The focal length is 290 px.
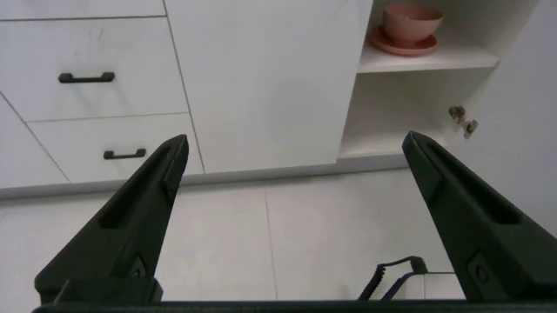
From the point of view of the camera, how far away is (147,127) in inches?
26.39

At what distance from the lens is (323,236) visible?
795mm

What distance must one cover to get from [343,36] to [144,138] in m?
0.510

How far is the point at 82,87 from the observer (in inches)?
23.22

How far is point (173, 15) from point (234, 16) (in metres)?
0.109

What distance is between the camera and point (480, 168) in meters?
0.795

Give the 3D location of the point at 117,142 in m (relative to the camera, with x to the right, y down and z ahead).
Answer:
(-0.393, -0.044, 0.693)

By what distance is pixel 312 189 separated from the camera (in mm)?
902

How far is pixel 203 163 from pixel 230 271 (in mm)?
288

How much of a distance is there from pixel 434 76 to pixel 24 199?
130.0cm

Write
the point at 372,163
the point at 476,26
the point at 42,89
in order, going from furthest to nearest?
the point at 372,163 > the point at 476,26 > the point at 42,89

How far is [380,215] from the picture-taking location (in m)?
0.846

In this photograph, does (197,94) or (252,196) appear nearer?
(197,94)

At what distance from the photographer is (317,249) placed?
2.530 feet

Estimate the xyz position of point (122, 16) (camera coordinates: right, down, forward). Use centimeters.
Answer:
(-28.0, -25.5, 50.6)

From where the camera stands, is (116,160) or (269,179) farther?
(269,179)

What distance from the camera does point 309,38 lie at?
0.581 m

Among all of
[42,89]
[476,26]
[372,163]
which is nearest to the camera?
[42,89]

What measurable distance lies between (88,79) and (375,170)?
82.7 centimetres

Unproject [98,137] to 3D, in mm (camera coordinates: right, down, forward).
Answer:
(-431, -53, 678)

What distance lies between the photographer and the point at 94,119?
64.4cm

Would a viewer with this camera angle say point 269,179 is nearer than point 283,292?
No

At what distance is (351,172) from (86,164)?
0.767 m
